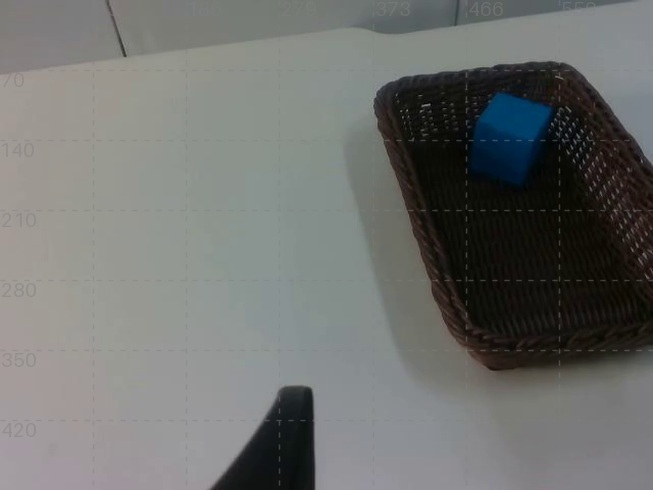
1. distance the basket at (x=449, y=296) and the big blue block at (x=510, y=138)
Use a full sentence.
From the basket at (x=449, y=296) to the big blue block at (x=510, y=138) it is 6.9 inches.
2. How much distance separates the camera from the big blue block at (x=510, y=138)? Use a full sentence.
The picture puts the big blue block at (x=510, y=138) at a depth of 20.2 inches.
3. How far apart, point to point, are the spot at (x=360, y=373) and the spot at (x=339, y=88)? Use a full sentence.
The distance from the spot at (x=360, y=373) to the spot at (x=339, y=88) is 13.7 inches.
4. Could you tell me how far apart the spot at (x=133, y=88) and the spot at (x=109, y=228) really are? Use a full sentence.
The 3D distance between the spot at (x=133, y=88) and the spot at (x=109, y=228) comes to 8.2 inches.
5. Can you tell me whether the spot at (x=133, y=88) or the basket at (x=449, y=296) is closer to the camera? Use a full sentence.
For the spot at (x=133, y=88) versus the basket at (x=449, y=296), closer to the camera is the basket at (x=449, y=296).
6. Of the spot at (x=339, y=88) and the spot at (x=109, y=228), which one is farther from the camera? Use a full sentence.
Comparing the spot at (x=109, y=228) with the spot at (x=339, y=88), the object at greater depth is the spot at (x=339, y=88).
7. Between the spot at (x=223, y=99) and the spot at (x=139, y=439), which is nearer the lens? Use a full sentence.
For the spot at (x=139, y=439) versus the spot at (x=223, y=99), closer to the camera is the spot at (x=139, y=439).
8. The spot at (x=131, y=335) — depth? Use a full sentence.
Along the camera's viewing axis, the spot at (x=131, y=335) is 18.7 inches out.
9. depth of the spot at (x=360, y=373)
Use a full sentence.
In camera coordinates, the spot at (x=360, y=373) has a depth of 17.6 inches.
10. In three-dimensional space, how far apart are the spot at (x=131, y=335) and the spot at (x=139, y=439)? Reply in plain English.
Straight-line distance, the spot at (x=131, y=335) to the spot at (x=139, y=439): 3.4 inches.
